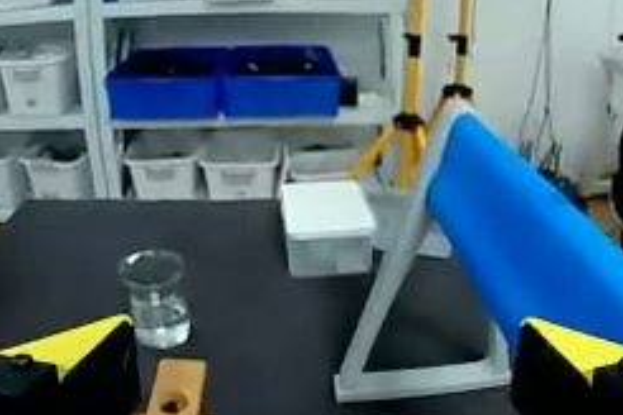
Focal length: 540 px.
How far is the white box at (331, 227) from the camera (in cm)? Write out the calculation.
True span ≈ 10.8 cm
Edges: (283, 230), (376, 225)
Span in pixels = √((376 − 283)² + (230 − 225)²) = 93 px
Depth = focal length × true span ÷ span in pixels = 540 × 10.8 ÷ 93 = 62.7 cm
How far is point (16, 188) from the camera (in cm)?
201.4
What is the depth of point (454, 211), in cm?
31.9
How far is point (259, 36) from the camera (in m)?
2.40
